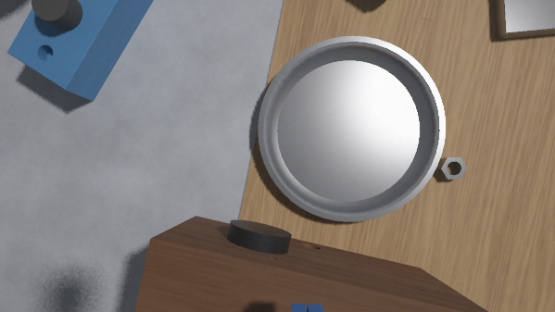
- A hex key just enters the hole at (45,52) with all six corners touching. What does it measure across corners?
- 0.5 inches
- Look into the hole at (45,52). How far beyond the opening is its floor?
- 0.5 inches
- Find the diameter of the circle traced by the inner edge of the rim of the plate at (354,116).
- 6.0 inches
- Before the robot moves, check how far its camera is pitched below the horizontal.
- 87 degrees
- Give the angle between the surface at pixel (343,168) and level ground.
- 0 degrees
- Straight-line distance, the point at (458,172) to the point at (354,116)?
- 4.1 inches
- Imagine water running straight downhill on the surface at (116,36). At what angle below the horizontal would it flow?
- 90 degrees
